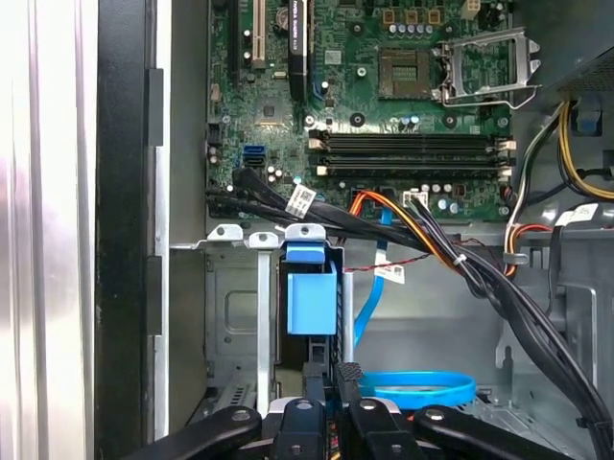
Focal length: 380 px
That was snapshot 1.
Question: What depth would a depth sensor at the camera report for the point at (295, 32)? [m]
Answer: 0.238 metres.

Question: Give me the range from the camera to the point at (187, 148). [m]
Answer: 0.250 metres.

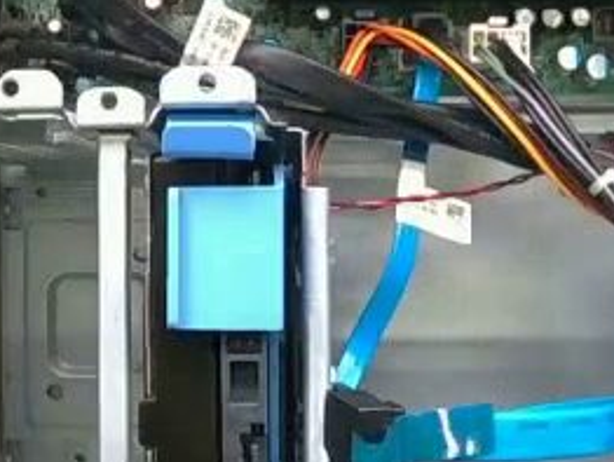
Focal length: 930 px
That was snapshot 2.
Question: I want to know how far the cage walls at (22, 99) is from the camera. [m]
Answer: 0.165 metres.

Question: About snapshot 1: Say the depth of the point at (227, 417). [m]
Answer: 0.104 metres.

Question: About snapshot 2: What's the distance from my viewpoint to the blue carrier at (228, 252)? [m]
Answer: 0.169 metres.

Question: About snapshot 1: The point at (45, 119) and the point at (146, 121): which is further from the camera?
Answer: The point at (45, 119).

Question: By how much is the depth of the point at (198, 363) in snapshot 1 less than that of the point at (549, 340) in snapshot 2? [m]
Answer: 0.046 metres.

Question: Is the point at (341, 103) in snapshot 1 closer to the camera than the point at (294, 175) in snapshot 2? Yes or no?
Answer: No.

